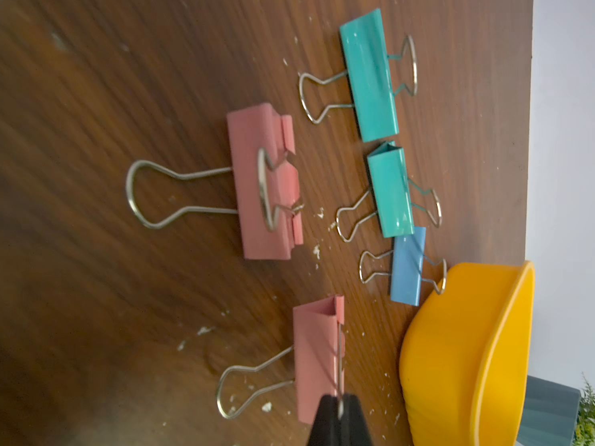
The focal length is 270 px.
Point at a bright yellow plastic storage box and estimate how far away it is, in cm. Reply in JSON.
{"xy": [468, 335], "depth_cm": 18.3}
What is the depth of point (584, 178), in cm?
44.9
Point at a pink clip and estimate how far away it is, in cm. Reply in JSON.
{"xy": [257, 126], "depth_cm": 9.5}
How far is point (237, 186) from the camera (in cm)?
10.4
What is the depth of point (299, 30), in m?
0.120
